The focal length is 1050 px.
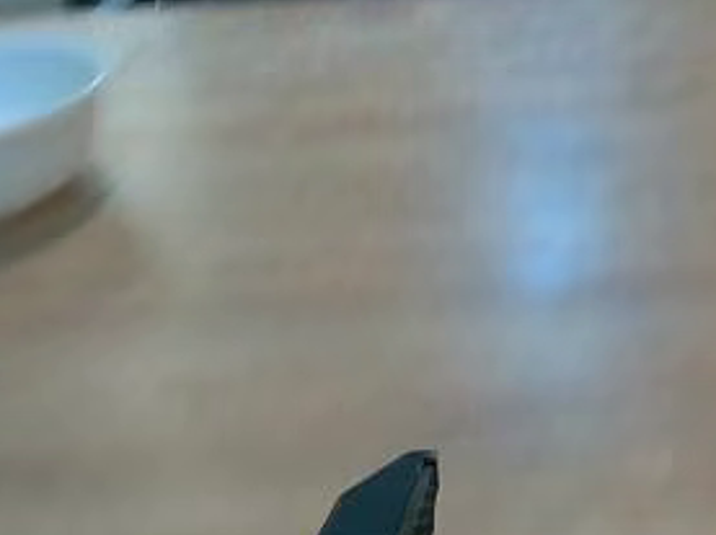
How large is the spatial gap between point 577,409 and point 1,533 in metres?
0.159

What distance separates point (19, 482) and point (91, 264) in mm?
131

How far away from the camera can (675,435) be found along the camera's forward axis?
280 mm

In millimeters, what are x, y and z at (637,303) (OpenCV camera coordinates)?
(94, 12, 344)

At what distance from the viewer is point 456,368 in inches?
12.74

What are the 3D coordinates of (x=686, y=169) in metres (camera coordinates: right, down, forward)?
(0.139, -0.042, 0.435)

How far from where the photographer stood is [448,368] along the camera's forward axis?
0.324 meters

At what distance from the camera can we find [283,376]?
334 millimetres

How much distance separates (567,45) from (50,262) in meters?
0.321

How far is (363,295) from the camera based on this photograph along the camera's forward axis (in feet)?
1.226

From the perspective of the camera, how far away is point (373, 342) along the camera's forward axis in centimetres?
34.4

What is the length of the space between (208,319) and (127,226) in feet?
0.305

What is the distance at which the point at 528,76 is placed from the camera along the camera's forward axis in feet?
1.852

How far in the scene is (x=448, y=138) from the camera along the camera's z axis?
49.8 cm

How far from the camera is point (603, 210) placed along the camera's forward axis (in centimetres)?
40.9

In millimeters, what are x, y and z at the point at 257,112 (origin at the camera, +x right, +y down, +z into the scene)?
(-49, -78, 557)
